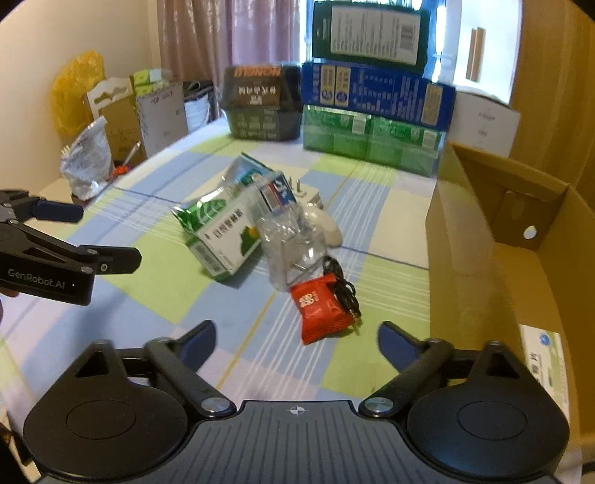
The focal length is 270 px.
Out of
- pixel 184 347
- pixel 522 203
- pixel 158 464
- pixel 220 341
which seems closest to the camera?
pixel 158 464

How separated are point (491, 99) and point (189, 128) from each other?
143.1 centimetres

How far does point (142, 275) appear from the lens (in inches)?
11.64

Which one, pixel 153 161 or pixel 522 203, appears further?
pixel 153 161

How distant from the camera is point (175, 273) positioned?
0.982ft

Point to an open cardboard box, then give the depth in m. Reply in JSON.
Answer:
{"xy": [494, 260], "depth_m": 0.132}

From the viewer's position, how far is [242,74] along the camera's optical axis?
46.7cm

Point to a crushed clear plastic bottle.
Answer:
(293,238)

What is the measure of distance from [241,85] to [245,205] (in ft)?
1.118

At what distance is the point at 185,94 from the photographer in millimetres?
1232

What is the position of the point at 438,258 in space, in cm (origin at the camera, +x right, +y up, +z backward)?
(14.9, 0.0, -26.5)

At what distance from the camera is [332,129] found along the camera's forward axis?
0.481 m

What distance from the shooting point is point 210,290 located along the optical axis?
0.283 meters

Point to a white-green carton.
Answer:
(544,353)

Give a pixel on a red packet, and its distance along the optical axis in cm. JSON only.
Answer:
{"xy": [321, 311], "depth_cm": 24.1}

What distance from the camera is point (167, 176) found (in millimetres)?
469

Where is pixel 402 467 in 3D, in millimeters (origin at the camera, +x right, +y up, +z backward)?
(19, -38, -37)

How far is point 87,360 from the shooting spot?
6.0cm

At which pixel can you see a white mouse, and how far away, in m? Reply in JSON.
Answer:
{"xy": [329, 225], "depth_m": 0.329}

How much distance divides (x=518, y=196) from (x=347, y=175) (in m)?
0.283

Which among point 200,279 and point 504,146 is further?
point 504,146

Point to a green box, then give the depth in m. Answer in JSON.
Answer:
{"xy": [227, 238], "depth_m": 0.282}

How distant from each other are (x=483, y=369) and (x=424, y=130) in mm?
467
